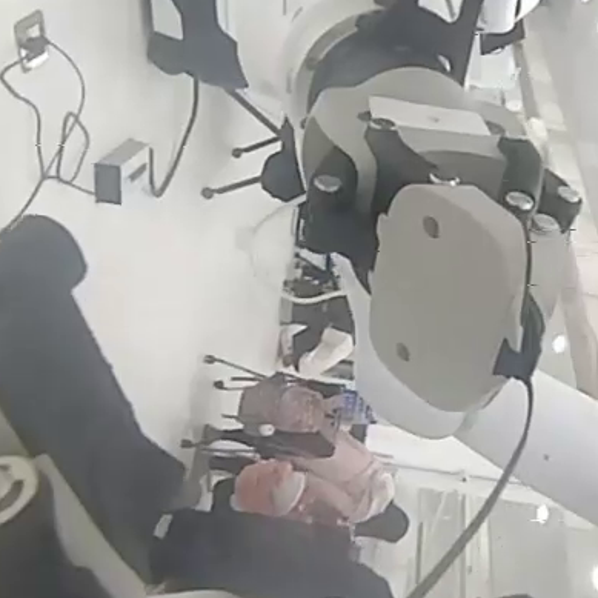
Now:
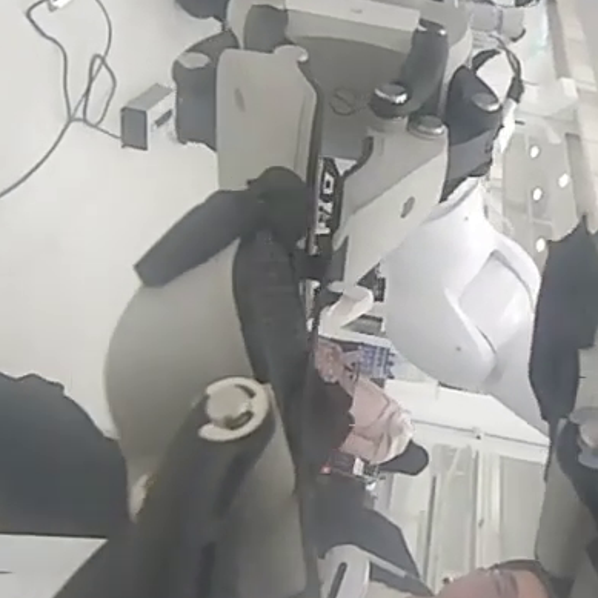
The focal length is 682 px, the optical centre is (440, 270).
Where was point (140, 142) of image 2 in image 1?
[114, 196]
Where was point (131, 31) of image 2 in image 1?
[104, 88]
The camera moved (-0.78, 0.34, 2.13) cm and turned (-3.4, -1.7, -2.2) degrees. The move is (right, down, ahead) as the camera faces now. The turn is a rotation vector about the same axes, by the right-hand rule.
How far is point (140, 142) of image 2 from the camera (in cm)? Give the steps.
Same point in image 1: (114, 196)
Lens distortion: small
Corrected for the turn = (114, 196) rotated by (3.4, 1.7, 2.2) degrees = (140, 144)
Disparity in y = 144 − 142 = 2 px, too small to triangulate
Depth ≈ 210.4 cm
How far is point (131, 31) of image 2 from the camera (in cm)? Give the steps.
Same point in image 1: (104, 88)
Lens distortion: small
Corrected for the turn = (104, 88) rotated by (3.4, 1.7, 2.2) degrees = (131, 34)
Disparity in y = 34 − 31 = 3 px, too small to triangulate
Depth ≈ 195.5 cm
